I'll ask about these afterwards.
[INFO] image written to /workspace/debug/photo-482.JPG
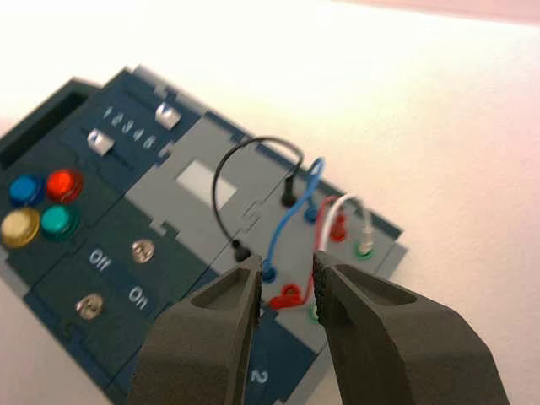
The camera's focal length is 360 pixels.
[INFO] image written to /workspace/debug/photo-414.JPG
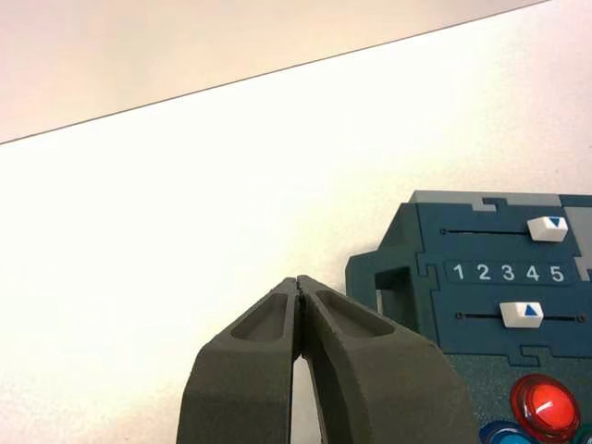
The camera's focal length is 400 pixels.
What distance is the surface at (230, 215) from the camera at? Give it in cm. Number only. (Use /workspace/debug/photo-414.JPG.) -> 35.5
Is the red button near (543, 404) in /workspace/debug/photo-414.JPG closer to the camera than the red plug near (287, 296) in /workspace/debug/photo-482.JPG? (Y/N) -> Y.
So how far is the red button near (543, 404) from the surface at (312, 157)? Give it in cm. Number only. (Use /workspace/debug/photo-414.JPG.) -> 26.5
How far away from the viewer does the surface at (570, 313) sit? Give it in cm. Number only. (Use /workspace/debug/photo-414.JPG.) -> 24.1
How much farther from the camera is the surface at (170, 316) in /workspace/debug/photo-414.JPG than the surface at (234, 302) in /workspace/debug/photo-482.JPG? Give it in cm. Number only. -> 21.7
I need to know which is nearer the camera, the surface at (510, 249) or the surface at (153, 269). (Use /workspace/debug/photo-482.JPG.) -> surface at (153, 269)
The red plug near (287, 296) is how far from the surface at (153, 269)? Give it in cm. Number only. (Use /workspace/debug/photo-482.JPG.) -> 10.3
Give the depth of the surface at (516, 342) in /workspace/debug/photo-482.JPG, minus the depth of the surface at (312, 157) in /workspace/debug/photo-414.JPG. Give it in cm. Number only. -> -8.6
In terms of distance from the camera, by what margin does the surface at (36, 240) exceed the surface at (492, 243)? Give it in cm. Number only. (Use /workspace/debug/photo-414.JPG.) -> 7.1
